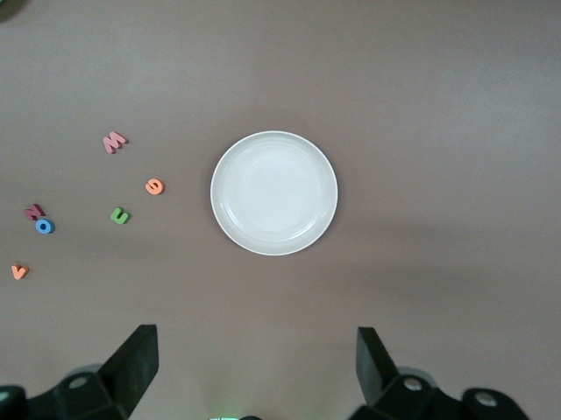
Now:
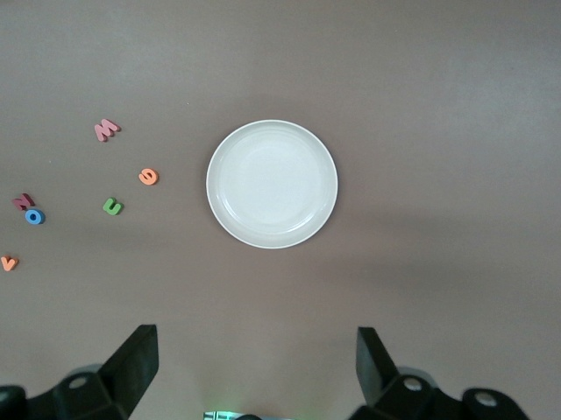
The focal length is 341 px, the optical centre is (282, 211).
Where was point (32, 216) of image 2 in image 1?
[43, 226]
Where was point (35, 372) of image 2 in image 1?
[43, 379]
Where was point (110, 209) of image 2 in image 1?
[117, 218]
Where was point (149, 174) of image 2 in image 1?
[155, 184]
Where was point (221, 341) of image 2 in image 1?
[225, 347]
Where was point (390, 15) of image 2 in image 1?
[385, 30]
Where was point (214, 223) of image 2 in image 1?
[218, 231]
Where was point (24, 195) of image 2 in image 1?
[34, 205]
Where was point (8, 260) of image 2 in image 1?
[18, 268]
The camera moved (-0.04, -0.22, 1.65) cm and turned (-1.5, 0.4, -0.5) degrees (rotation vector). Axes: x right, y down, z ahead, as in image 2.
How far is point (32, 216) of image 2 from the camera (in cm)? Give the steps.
Match in image 1: (43, 226)
Lens distortion: small
With the camera's turn undone = (43, 226) rotated by (1.5, -0.4, 0.5) degrees = (40, 215)
Shift in x = 40 - 32 = 8 px, too small to triangulate
Depth: about 55.4 cm
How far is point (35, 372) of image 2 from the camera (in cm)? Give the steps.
Match in image 1: (43, 379)
Lens distortion: small
With the camera's turn undone = (43, 379) rotated by (1.5, -0.4, 0.5) degrees = (41, 367)
Shift in x = 41 - 35 = 6 px, too small to triangulate
Depth: about 63.4 cm
